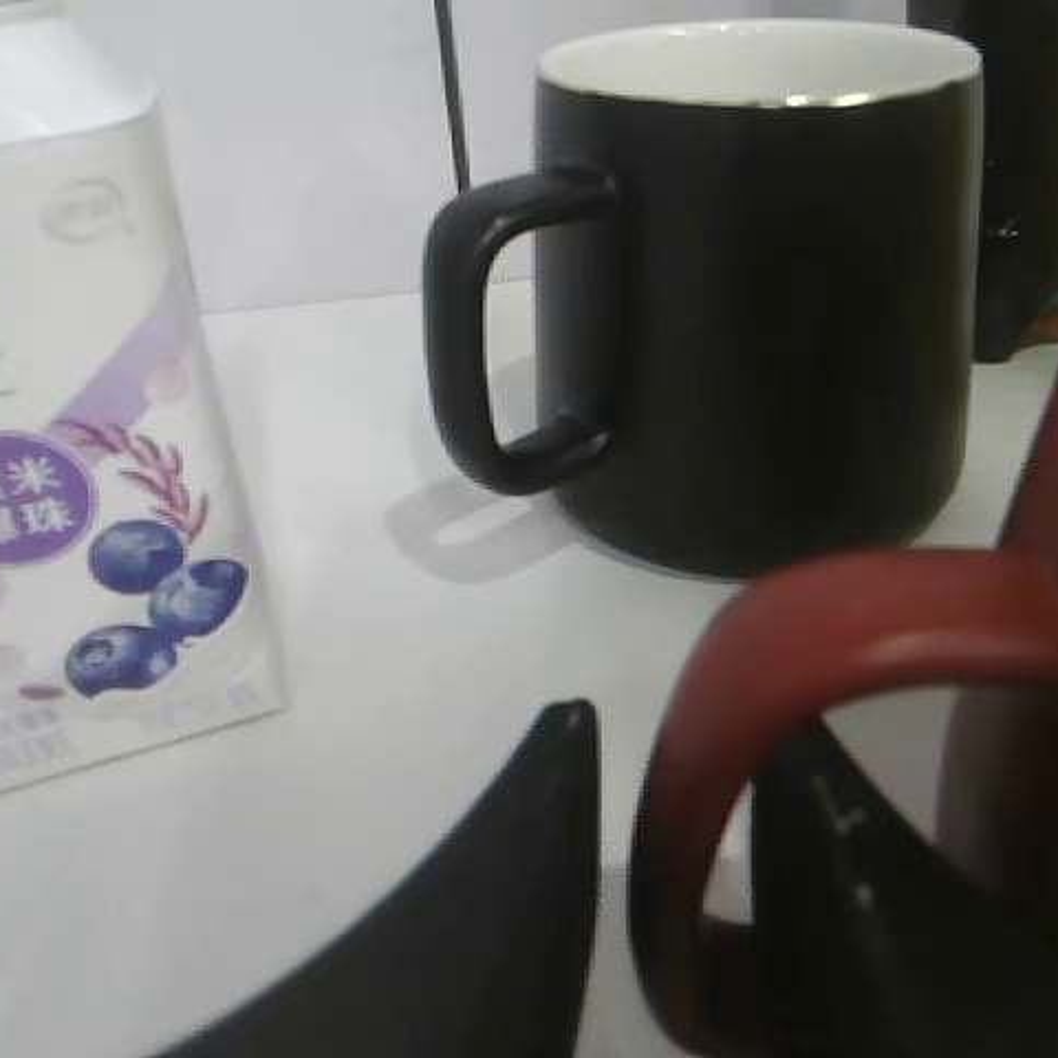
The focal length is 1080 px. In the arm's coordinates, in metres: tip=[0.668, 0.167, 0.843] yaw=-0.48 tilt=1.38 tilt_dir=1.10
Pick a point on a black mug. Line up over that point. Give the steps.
Black mug: at (750, 197)
Going straight down, the gripper lands at: (675, 969)
Gap right in the image ≈ 0.013 m
Gap up in the image ≈ 0.088 m
Image right, in the arm's axes = (cos(yaw), sin(yaw)) = (cos(-0.48), sin(-0.48)) = (0.887, -0.462)
Image up, in the arm's axes = (-sin(yaw), cos(yaw)) = (0.462, 0.887)
Move = gap right · image right + gap up · image up = 0.013 · (0.887, -0.462) + 0.088 · (0.462, 0.887) = (0.052, 0.072) m
Goal = tip + move = (0.668, 0.167) + (0.052, 0.072) = (0.720, 0.239) m
Length of the move = √(0.052² + 0.072²) = 0.089 m
Lined up to begin with (within 0.02 m)? 0.089 ≥ 0.02, so no
